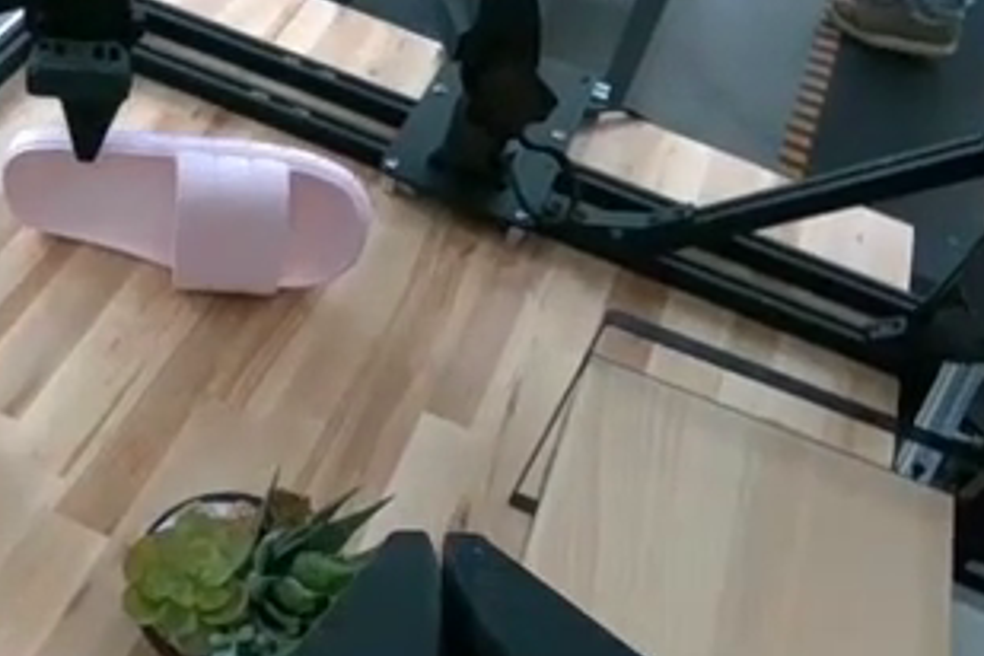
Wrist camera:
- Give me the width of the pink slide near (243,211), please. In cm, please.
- ~9.8 cm
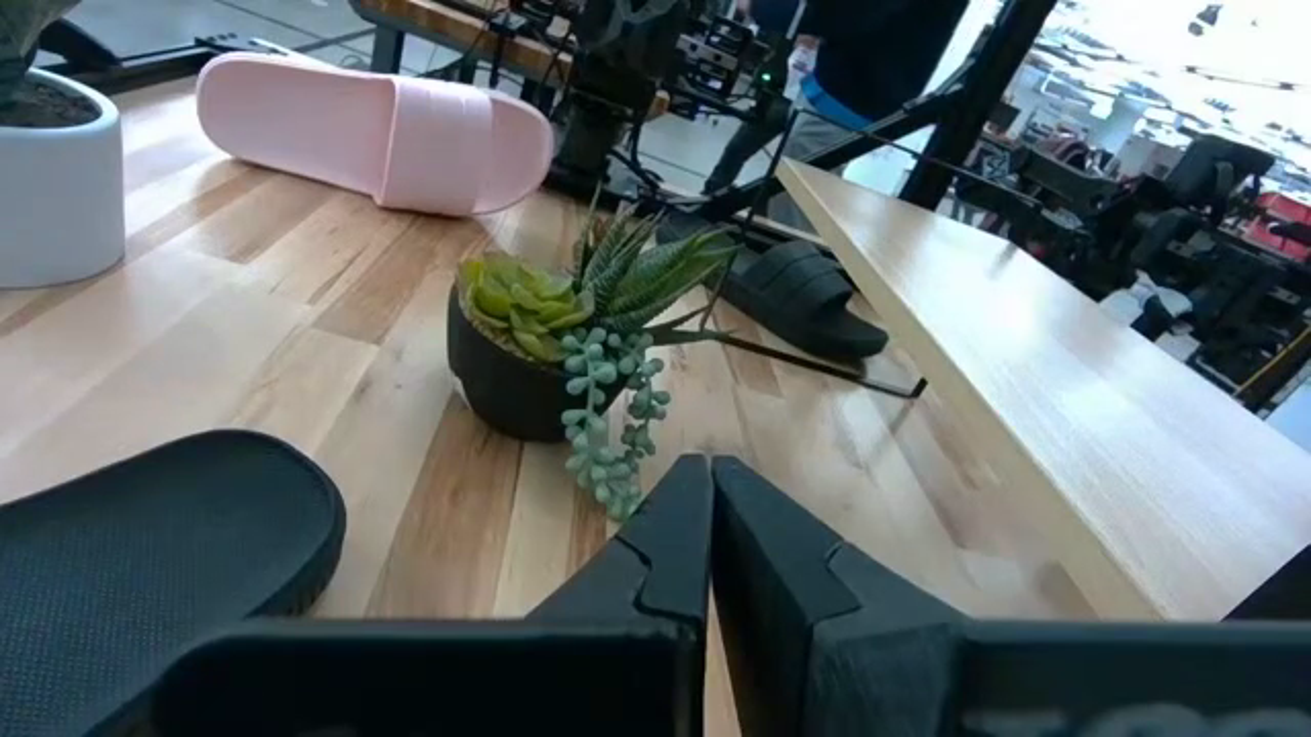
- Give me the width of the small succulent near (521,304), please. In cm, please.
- ~5.4 cm
